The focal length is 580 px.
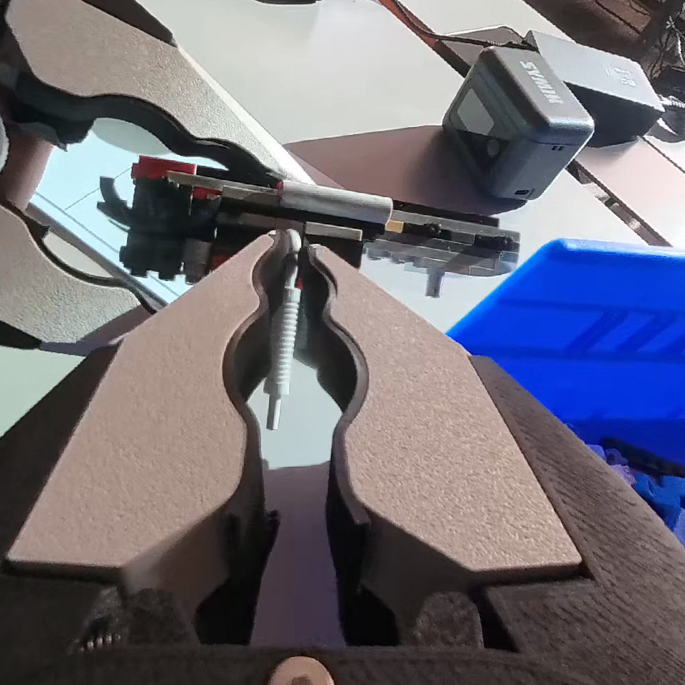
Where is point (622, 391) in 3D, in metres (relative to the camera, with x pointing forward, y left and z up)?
(0.265, -0.120, -0.020)

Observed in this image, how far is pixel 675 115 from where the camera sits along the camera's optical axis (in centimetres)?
48.3

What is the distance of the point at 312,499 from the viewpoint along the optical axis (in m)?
0.22

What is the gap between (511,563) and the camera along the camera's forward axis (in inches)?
2.73

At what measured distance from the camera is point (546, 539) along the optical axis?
0.237 feet

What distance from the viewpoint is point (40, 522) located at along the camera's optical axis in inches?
2.66

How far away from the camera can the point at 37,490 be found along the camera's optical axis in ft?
0.23

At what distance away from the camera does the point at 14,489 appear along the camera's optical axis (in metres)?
0.07

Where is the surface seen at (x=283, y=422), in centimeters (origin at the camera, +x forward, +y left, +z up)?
(23.0, 2.5, -3.1)

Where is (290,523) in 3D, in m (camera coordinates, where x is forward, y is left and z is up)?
(0.210, 0.020, -0.064)

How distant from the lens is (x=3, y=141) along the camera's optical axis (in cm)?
15.9

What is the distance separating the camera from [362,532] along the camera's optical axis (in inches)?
2.87

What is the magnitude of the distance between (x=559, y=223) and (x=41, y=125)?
0.31m
